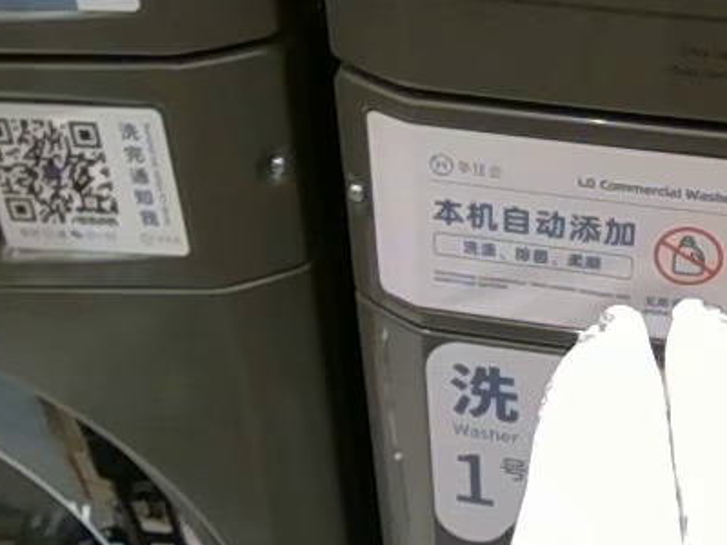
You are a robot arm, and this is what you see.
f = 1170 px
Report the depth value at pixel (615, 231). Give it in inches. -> 22.6 inches.
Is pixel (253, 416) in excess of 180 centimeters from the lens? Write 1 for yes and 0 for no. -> 0
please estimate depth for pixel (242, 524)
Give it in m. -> 0.804 meters.
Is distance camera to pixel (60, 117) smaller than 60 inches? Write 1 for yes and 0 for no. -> 1
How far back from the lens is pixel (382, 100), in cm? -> 58.5 centimeters.
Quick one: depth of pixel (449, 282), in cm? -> 62.5 centimeters.
